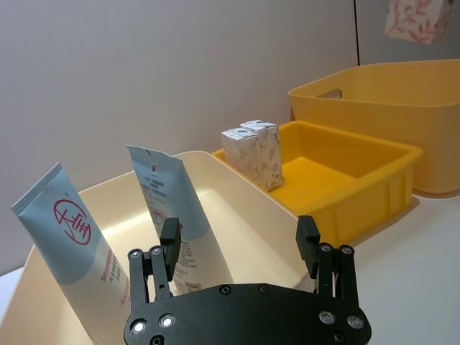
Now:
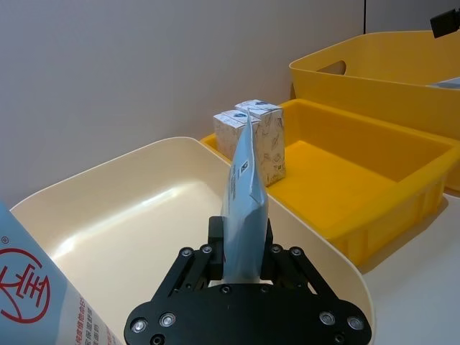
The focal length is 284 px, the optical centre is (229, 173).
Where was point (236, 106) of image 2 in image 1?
[241, 125]
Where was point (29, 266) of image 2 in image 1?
[79, 214]
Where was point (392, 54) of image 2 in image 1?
[383, 82]
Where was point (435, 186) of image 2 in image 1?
[401, 183]
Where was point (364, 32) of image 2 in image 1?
[358, 64]
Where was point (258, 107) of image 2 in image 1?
[258, 125]
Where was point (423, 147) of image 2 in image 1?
[393, 154]
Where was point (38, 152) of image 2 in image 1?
[82, 161]
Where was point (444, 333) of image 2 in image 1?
[394, 296]
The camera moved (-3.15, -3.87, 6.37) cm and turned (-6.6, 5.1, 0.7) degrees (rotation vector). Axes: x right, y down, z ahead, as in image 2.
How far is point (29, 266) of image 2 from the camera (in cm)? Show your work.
In image 1: (79, 214)
Lens distortion: small
Corrected for the turn = (79, 214) rotated by (6.6, -5.1, -0.7) degrees = (47, 184)
Disparity in y = 184 - 266 = -82 px
Pixels from centre = 184 - 173 = 11 px
Depth = (focal length · move down - pixels from centre · move ahead) / disparity = (284 · (-3.87) - 11 · 6.37) / (-82) = (-1099.08 - 70.07) / (-82) = -1169.15 / (-82) = 14.3 cm
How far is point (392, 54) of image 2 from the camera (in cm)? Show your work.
In image 1: (383, 82)
Lens distortion: small
Corrected for the turn = (383, 82) rotated by (6.6, -5.1, -0.7) degrees = (356, 48)
Disparity in x = 356 - 392 = -36 px
Pixels from centre = 356 - 229 = 127 px
Depth = (focal length · move right - pixels from centre · move ahead) / disparity = (284 · (-3.15) - 127 · 6.37) / (-36) = (-894.6 - 808.99) / (-36) = -1703.59 / (-36) = 47.3 cm
